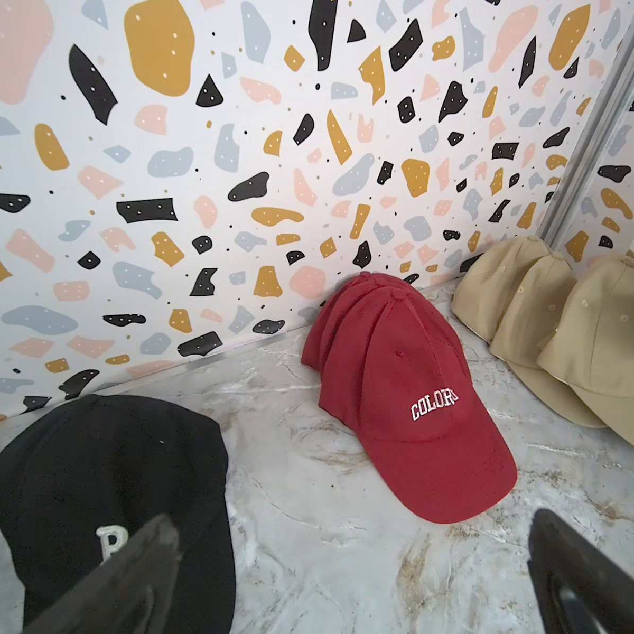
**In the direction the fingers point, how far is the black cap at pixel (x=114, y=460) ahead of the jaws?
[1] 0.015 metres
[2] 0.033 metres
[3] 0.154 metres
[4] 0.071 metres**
[3] 0.154 metres

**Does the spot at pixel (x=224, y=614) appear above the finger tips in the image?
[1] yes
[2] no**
[2] no

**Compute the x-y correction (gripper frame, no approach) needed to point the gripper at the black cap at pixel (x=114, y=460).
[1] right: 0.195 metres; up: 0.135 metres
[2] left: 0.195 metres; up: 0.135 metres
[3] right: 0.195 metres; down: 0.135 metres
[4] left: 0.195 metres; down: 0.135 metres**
[4] left: 0.195 metres; down: 0.135 metres

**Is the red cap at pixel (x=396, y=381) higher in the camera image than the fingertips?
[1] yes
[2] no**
[1] yes

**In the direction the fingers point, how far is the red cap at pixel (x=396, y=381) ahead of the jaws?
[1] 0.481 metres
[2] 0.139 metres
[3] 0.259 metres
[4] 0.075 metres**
[3] 0.259 metres

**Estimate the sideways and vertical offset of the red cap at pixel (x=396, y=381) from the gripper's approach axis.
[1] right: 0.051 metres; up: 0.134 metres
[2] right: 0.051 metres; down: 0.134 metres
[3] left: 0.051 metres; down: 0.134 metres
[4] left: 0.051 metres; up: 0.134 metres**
[2] right: 0.051 metres; down: 0.134 metres

